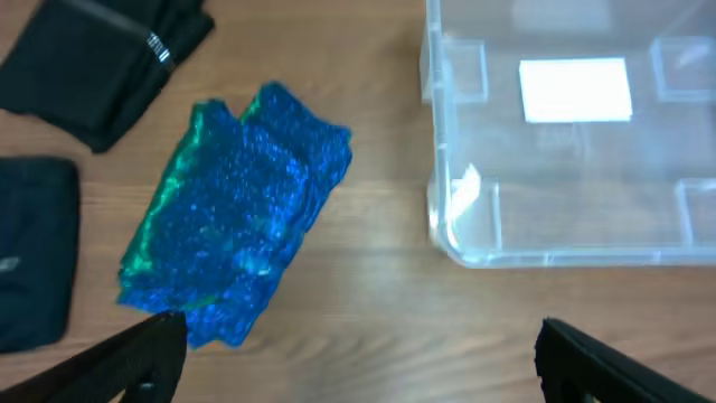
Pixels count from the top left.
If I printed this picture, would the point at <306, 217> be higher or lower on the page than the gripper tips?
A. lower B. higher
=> B. higher
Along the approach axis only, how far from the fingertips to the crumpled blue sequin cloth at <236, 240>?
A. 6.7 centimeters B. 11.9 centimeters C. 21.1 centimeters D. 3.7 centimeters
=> C. 21.1 centimeters
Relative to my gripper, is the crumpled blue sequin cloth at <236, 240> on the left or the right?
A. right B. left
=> B. left
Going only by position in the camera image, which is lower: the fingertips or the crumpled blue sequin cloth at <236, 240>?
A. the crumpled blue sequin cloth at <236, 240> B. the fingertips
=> B. the fingertips
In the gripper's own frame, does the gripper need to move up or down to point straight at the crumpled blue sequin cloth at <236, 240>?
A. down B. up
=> A. down
